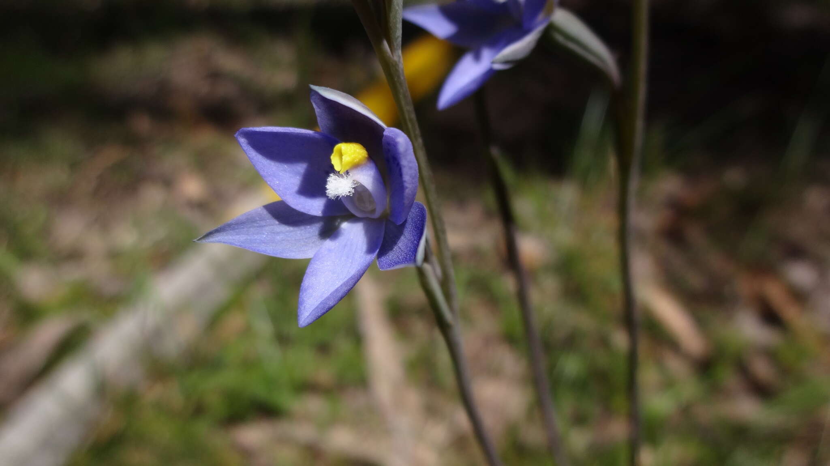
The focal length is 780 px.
What's the 3D distance the flower center near column 344, row 177 to the blue petal near column 275, row 230 (inches)?
=> 0.5
What distance separates the surface at column 346, row 138 from the green stem of second flower near column 521, row 284 (inches)?
=> 2.1
Depth to the blue orchid flower near column 333, row 199, please. Answer in inches.
=> 4.2
what depth is the blue petal near column 275, row 230 at
Answer in inches.
=> 4.1
Depth order question: does the flower center near column 344, row 177 come after the green stem of second flower near column 521, row 284 going away from the camera?
=> No
